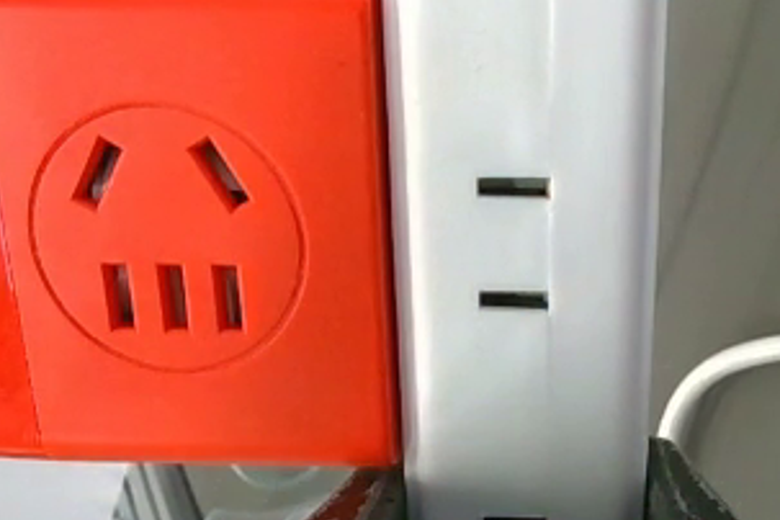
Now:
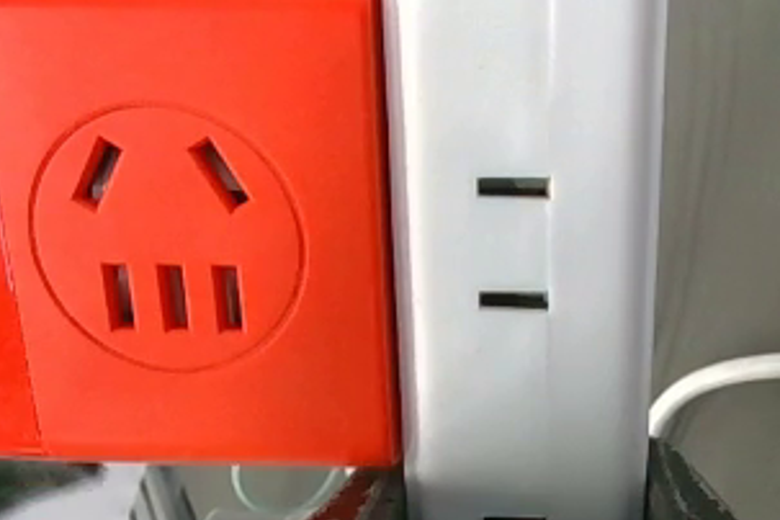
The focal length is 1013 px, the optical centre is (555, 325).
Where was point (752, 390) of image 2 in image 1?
out of view
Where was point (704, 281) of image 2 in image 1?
[735, 256]
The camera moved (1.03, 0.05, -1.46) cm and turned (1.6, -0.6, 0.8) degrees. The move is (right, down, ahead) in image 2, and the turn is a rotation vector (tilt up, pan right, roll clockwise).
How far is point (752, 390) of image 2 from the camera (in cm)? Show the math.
Match in image 1: out of view, so can't triangulate
Depth by eye ≈ 29.2 cm
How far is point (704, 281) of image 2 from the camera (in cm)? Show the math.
Match in image 1: (735, 256)
Lens distortion: small
Corrected for the turn = (735, 256) rotated by (-1.6, 0.6, -0.8) degrees = (745, 282)
Disparity in x = 745 − 704 = 41 px
Pixels from centre = 745 − 555 = 190 px
Depth = (focal length × move right − pixels from centre × move ahead) ÷ disparity = (1013 × 1.03 − 190 × (-1.46)) ÷ 41 = (1043.39 − (-277.4)) ÷ 41 = 1320.79 ÷ 41 = 32.2 cm
